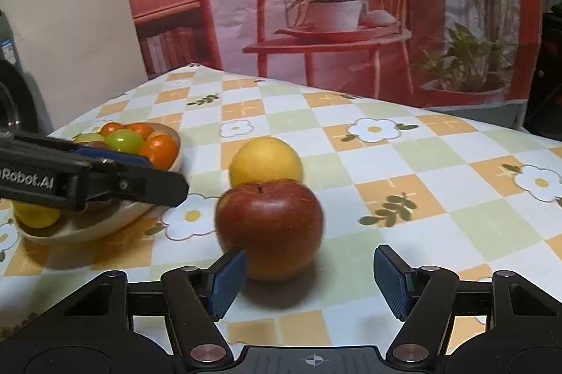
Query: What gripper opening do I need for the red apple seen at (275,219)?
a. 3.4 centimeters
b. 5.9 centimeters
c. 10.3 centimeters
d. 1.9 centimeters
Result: b. 5.9 centimeters
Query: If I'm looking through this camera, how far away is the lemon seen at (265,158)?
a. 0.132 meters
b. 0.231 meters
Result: b. 0.231 meters
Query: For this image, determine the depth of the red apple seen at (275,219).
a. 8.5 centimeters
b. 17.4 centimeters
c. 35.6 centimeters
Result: b. 17.4 centimeters
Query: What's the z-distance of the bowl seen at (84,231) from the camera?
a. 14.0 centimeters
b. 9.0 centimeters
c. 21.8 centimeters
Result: c. 21.8 centimeters
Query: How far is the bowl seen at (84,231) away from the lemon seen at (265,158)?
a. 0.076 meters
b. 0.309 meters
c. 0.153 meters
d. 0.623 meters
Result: c. 0.153 meters
